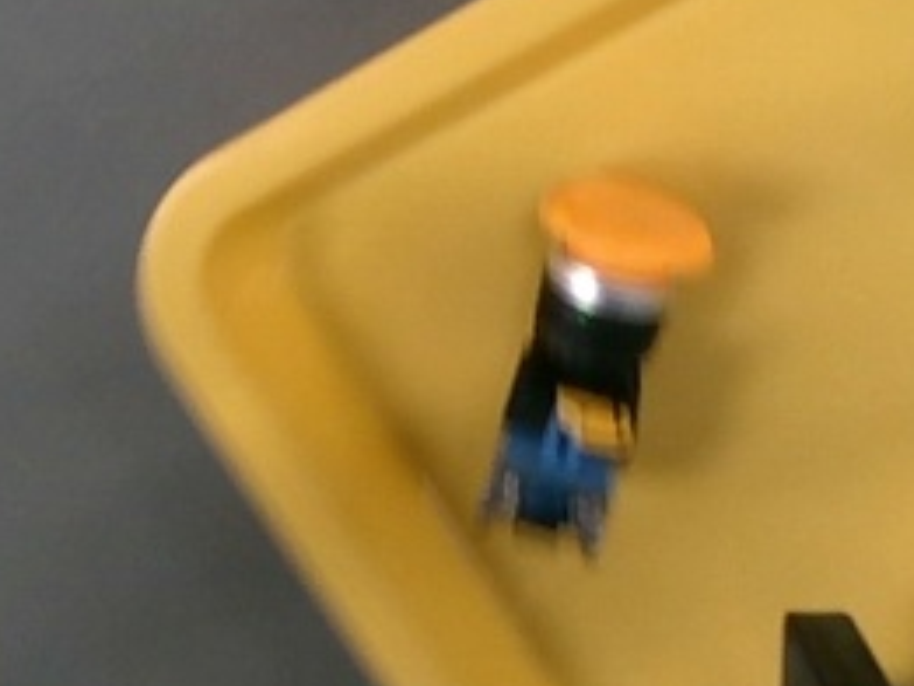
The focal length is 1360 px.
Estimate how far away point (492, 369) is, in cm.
33.6
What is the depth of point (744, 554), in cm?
33.9
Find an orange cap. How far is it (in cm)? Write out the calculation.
Location: (614, 222)
Edge pixels: (544, 229), (705, 229)
Size in pixels = 705 − 544 = 161 px
Real size ≈ 3.7 cm
Depth = focal length × real size ÷ size in pixels = 1360 × 3.7 ÷ 161 = 31.3 cm
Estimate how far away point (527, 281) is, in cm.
32.7
